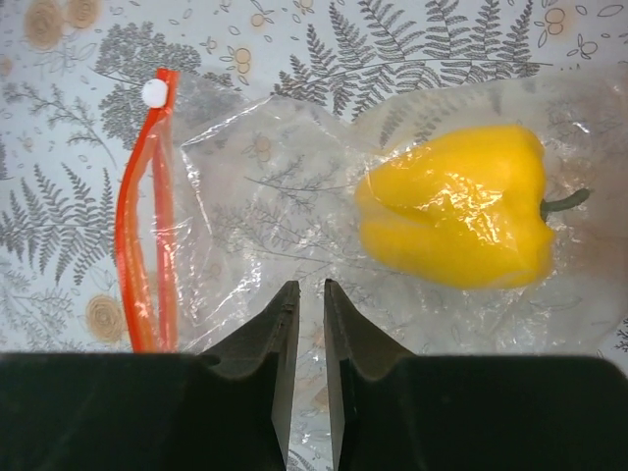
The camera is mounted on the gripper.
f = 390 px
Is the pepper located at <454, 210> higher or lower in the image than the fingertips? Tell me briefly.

In the image, the pepper located at <454, 210> appears higher than the fingertips.

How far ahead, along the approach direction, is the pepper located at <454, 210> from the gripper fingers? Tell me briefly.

Approx. 2.3cm.

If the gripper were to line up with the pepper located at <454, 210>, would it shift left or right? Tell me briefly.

Should be right.

